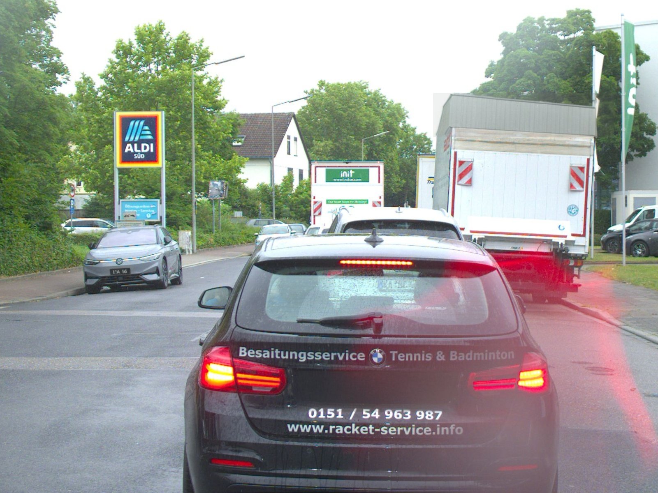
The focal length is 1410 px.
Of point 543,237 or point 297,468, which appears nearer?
point 297,468

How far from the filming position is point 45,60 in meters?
43.3

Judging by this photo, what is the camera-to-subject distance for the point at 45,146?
127 ft

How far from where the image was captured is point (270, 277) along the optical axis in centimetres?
610

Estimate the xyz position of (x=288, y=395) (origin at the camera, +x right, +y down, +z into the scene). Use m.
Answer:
(-0.17, 0.63, 6.01)

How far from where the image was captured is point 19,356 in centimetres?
1521

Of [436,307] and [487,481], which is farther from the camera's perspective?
[436,307]

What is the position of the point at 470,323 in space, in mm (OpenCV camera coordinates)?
(654, 353, 6525)

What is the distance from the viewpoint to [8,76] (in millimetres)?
35262

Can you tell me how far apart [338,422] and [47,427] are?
15.8ft

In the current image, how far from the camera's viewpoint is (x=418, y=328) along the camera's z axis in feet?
21.6

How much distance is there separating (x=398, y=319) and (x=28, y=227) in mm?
30715

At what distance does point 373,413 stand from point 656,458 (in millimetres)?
3796

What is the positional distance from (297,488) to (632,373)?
9.26 m

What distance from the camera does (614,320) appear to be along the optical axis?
22.7 meters

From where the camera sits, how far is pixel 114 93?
7266 cm

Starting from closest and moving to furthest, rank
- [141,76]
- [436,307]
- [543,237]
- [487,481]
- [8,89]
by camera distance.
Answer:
[487,481], [436,307], [543,237], [8,89], [141,76]

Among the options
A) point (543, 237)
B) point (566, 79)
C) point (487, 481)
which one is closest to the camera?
point (487, 481)

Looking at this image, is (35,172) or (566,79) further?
(566,79)

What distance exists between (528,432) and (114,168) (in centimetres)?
6738

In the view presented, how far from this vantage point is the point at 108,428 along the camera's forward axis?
10180 millimetres

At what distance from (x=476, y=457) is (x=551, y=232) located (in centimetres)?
1915

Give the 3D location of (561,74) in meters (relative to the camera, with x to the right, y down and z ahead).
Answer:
(12.86, -9.42, 77.78)
